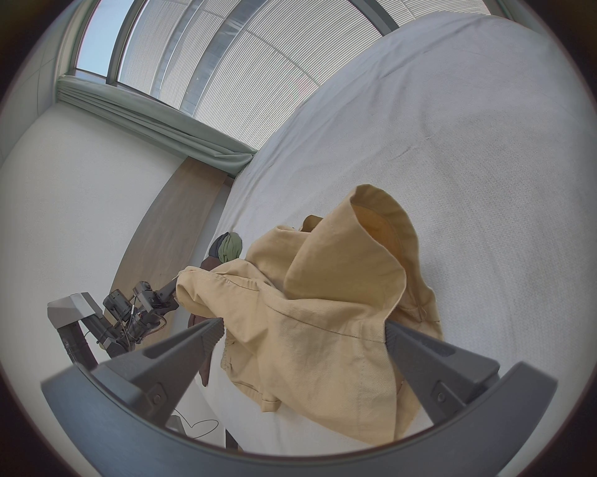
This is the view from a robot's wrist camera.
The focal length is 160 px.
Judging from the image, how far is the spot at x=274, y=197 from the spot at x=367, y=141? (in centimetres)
About 27.2 centimeters.

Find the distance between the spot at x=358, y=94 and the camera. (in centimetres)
About 31.3 centimeters.

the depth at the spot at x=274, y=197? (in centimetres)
About 42.6 centimeters.

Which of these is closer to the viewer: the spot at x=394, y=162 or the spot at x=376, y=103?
The spot at x=394, y=162.

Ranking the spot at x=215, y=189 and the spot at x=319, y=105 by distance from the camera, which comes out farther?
The spot at x=215, y=189.

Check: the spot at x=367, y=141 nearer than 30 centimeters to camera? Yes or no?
Yes.

